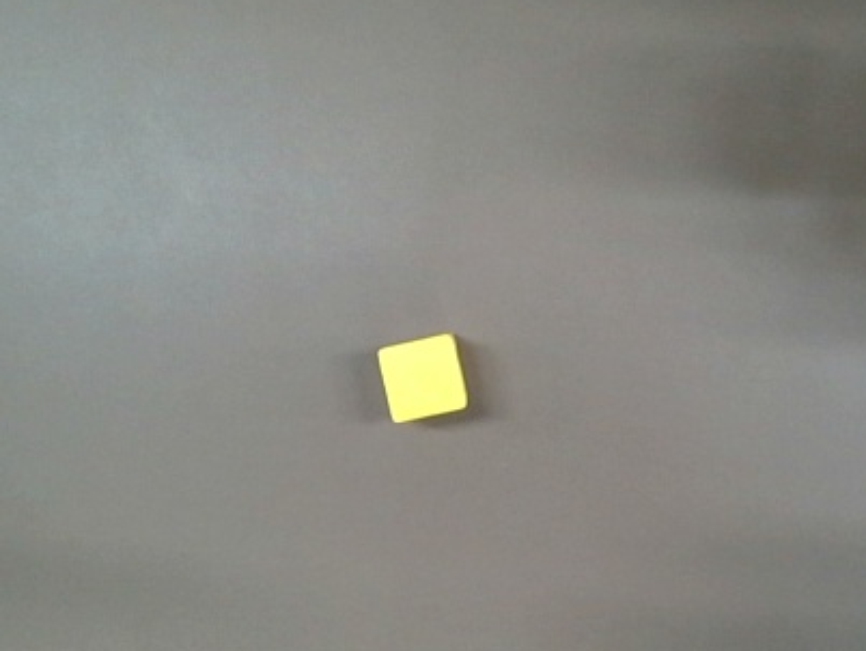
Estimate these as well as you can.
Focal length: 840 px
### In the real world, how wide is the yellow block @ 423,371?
0.052m

